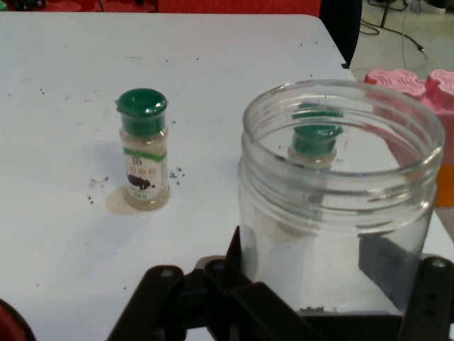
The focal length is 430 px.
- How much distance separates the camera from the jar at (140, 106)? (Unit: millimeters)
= 317
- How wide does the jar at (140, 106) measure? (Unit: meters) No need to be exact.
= 0.03
